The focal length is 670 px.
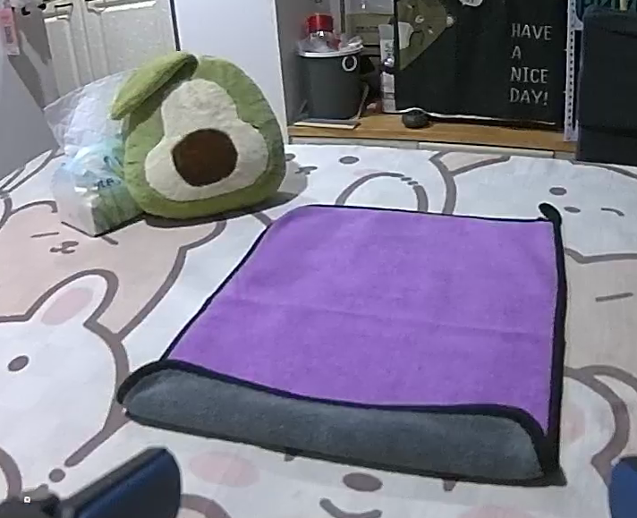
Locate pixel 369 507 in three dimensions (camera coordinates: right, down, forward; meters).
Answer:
(0.028, 0.143, 0.366)

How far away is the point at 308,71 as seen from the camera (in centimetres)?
244.0

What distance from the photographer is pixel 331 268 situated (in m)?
0.59

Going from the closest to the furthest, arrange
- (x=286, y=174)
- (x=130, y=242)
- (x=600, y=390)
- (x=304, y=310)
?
(x=600, y=390), (x=304, y=310), (x=130, y=242), (x=286, y=174)

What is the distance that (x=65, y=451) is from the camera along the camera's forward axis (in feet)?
1.41

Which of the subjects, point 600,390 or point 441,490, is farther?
point 600,390

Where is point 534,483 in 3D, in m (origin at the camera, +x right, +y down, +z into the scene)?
(0.126, 0.133, 0.363)

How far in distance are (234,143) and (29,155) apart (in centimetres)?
86.7

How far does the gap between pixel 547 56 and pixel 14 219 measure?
6.128 ft

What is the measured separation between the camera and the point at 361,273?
581 mm

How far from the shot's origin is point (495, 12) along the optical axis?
2.11m

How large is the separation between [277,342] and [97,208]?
0.31 metres

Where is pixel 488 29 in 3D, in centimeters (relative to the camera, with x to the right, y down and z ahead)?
(56.5, -79.7, 214.9)

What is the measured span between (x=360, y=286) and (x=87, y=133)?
1.232 feet

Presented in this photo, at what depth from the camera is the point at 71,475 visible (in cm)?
41.0

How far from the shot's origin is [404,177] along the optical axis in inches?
29.94

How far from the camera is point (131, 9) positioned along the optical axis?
2481 mm

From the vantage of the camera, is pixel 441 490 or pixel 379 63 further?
pixel 379 63

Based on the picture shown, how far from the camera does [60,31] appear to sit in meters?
2.63

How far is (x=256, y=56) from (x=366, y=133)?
50.6cm

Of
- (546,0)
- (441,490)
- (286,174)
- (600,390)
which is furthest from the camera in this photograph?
(546,0)

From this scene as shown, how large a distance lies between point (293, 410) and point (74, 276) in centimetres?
33.1

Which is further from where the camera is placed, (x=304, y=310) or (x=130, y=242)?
(x=130, y=242)
